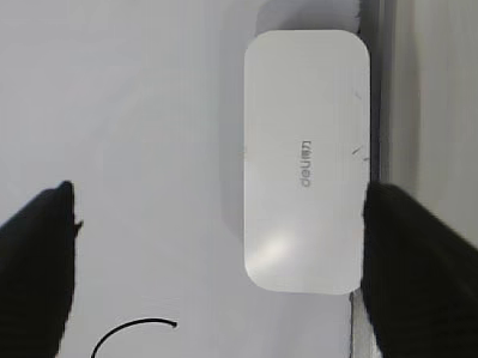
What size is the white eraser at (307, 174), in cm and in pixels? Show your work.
True span ~ 13.0 cm
Opposite edges: (307, 30), (307, 291)
Apparent span = 291 - 30 = 261 px
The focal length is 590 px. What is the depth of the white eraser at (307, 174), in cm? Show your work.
Depth = focal length * true span / apparent span = 590 * 13.0 / 261 = 29.4 cm
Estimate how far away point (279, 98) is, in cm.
28.9
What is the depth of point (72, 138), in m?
0.332
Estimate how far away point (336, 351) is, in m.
0.319
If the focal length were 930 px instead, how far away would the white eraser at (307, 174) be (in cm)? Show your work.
Depth = focal length * true span / apparent span = 930 * 13.0 / 261 = 46.3 cm
